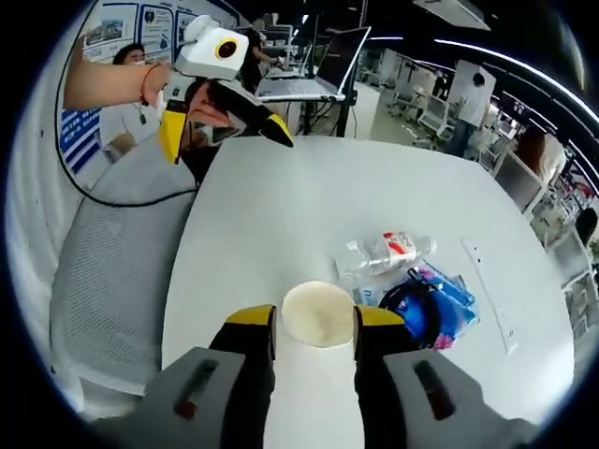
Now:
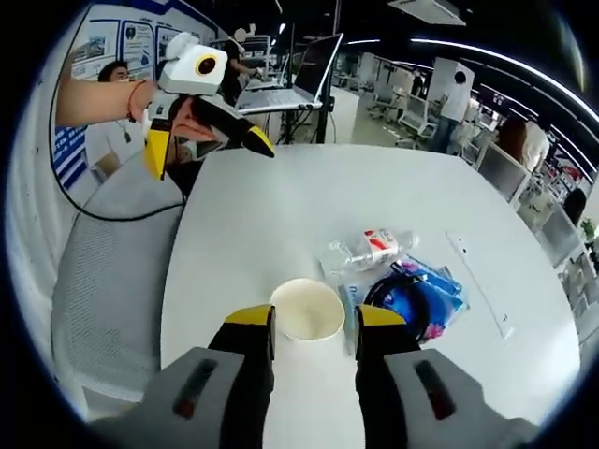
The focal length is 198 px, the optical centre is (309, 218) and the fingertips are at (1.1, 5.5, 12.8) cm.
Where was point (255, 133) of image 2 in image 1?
[274, 121]
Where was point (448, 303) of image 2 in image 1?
[460, 314]
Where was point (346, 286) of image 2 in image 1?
[361, 290]
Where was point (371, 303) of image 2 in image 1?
[384, 309]
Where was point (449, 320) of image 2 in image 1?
[459, 332]
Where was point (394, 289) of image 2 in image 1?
[409, 296]
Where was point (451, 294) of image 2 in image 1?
[464, 305]
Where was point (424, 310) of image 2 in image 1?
[436, 320]
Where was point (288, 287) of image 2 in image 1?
[302, 289]
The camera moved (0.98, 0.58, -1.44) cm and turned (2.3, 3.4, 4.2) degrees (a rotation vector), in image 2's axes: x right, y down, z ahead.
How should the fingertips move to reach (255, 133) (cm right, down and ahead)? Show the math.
Same point in image 1: (274, 121)
Lens distortion: small
With the camera's turn undone = (274, 121) rotated by (-2.3, -3.4, -4.2) degrees = (256, 133)
Parallax in x = 256 - 255 = 1 px, too small to triangulate
Depth ≈ 22.4 cm
Right of the camera ≈ -6.8 cm
Down from the camera ≈ -10.6 cm
Offset = (right, down, depth) - fingertips = (-6.8, -10.6, 22.4) - (1.1, 5.5, 12.8) = (-7.9, -16.1, 9.6) cm
Between the fingers? no
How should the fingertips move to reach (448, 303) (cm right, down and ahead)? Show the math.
Same point in image 1: (460, 314)
Lens distortion: too large to triangulate
Depth ≈ 21.3 cm
Right of the camera ≈ 20.0 cm
Down from the camera ≈ 12.3 cm
Offset = (right, down, depth) - fingertips = (20.0, 12.3, 21.3) - (1.1, 5.5, 12.8) = (18.9, 6.8, 8.5) cm
Between the fingers? no
